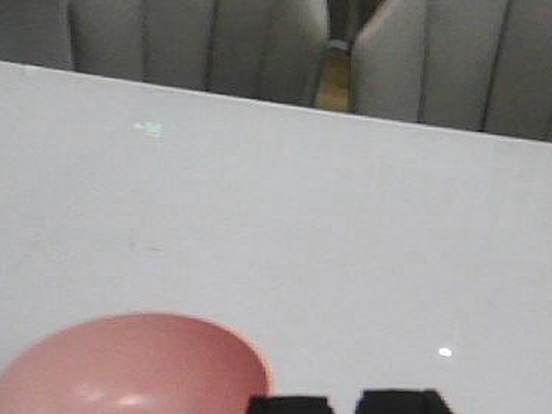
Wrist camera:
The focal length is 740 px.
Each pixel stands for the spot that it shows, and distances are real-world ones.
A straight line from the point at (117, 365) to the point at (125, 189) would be 30.9 centimetres long.
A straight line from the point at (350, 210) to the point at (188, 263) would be 17.8 centimetres long.
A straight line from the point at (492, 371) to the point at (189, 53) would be 112.4 centimetres long.
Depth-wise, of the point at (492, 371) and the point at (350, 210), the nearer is the point at (492, 371).
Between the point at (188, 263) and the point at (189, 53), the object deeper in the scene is the point at (189, 53).
